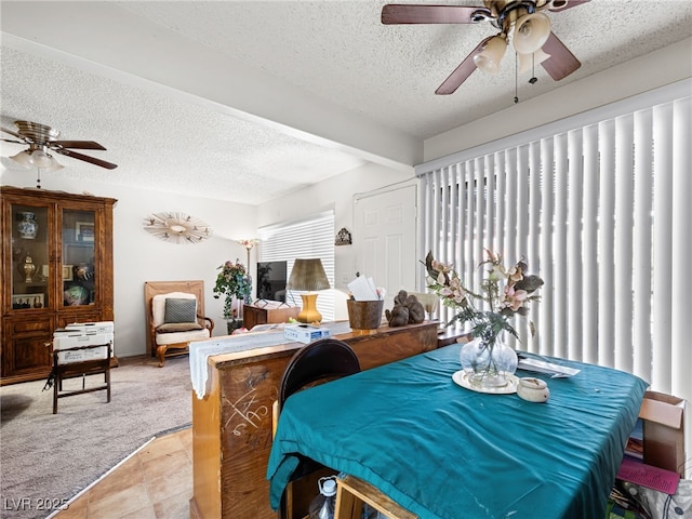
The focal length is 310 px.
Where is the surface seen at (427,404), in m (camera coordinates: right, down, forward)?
(0.27, 0.49, 1.04)

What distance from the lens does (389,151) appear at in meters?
2.90

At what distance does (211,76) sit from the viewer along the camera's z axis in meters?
1.88

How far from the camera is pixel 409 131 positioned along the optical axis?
2.99m

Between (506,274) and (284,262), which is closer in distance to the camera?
(506,274)

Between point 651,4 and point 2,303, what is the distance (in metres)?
5.97

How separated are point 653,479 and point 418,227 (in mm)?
2260

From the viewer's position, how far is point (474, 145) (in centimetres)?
272

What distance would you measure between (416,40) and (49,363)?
5076 millimetres

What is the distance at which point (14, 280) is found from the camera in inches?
142

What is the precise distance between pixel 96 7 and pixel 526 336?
329 cm

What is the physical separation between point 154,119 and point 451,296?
111 inches

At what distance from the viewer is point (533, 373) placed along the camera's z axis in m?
1.42

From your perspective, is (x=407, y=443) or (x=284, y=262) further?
(x=284, y=262)

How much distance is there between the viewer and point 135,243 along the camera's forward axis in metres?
4.82

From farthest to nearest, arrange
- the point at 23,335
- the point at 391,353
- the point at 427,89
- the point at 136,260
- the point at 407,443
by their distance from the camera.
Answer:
the point at 136,260 → the point at 23,335 → the point at 427,89 → the point at 391,353 → the point at 407,443

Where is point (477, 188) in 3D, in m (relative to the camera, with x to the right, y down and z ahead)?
(1.12, -0.61, 2.64)

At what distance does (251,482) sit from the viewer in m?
1.30

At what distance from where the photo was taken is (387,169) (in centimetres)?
344

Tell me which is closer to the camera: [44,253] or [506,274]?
[506,274]

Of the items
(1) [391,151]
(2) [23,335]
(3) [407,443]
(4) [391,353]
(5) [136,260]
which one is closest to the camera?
(3) [407,443]

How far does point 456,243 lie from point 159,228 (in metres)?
4.61

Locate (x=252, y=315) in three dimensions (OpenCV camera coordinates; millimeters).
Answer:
(-1428, 850, 4719)
